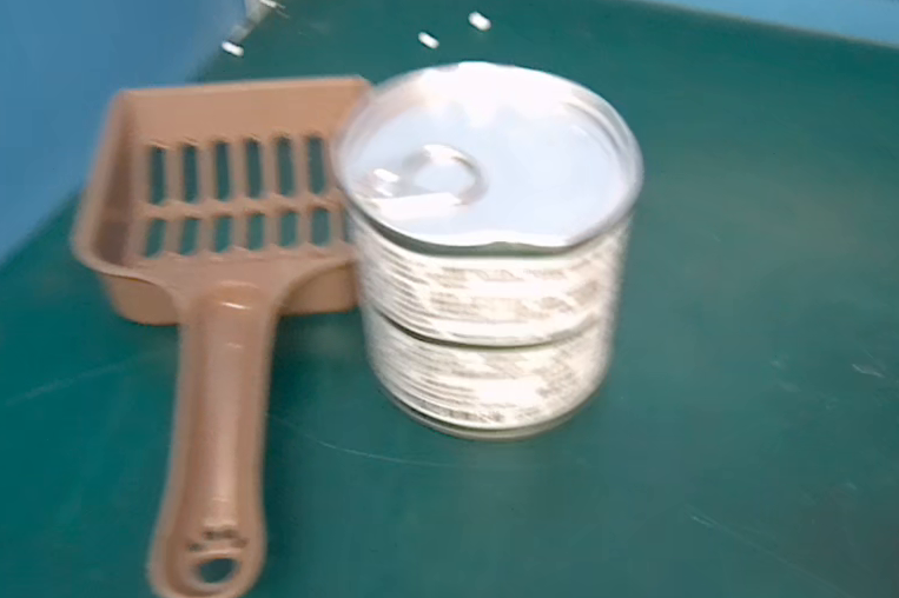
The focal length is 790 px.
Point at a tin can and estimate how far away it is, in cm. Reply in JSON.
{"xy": [489, 165], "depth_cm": 19.2}
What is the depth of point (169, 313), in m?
0.226
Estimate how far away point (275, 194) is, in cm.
25.6
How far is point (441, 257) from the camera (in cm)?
18.2
